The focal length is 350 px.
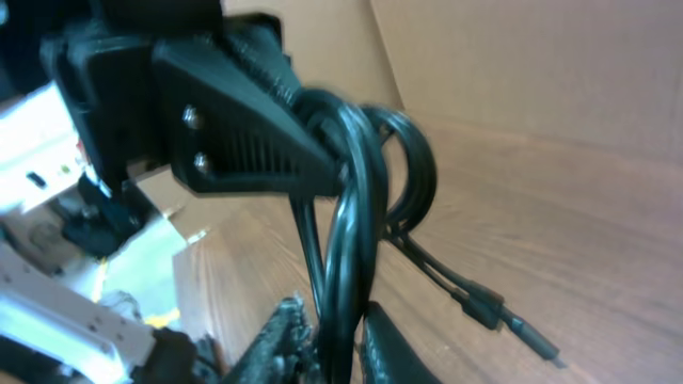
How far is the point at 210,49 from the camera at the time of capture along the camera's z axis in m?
0.126

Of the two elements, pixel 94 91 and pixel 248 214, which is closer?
pixel 94 91

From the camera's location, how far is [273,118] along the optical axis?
0.116 meters

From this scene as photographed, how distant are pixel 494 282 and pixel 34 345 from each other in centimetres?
55.2

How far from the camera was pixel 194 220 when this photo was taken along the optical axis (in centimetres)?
96.1

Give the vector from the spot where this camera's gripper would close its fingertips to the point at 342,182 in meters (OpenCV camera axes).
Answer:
(0.001, -0.037, 0.020)

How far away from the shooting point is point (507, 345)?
412mm

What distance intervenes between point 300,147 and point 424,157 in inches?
1.65

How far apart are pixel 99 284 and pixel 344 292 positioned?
3595mm

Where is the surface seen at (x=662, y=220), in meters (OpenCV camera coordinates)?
(0.431, 0.040, 0.458)

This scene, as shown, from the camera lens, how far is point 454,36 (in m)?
0.757

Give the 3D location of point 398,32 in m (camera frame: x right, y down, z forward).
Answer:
(0.158, -0.415, 0.909)

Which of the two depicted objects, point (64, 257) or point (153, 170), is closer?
point (153, 170)

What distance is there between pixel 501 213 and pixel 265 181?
0.543 metres

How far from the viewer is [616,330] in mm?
378

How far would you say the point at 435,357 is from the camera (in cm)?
43.4

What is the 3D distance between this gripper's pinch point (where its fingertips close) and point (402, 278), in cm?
48.7

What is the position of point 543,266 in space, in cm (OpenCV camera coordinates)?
(28.3, 10.5, 47.5)

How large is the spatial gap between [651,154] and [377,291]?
1.619 feet

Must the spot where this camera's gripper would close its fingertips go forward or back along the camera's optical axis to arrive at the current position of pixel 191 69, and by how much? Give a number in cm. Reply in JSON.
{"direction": "forward", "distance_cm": 2.3}

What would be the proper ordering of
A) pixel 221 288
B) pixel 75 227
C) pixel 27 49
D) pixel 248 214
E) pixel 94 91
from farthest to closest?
pixel 75 227
pixel 248 214
pixel 221 288
pixel 27 49
pixel 94 91

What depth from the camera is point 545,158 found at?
2.122 ft

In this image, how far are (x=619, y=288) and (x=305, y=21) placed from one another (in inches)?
35.13

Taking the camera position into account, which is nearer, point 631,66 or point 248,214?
point 631,66

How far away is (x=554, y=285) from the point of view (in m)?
0.447

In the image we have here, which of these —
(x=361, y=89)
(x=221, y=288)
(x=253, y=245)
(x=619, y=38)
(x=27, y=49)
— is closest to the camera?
(x=27, y=49)

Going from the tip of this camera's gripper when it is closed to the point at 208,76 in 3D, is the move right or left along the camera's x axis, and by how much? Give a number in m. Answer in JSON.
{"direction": "left", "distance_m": 0.044}
